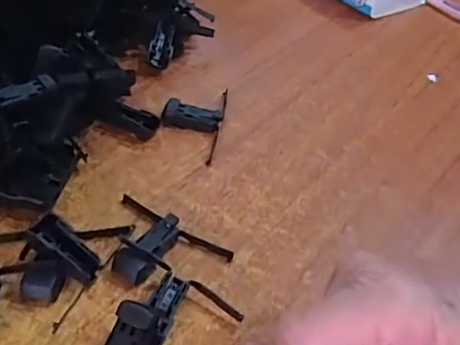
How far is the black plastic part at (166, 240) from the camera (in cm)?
33.0
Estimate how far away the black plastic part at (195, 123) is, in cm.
42.9
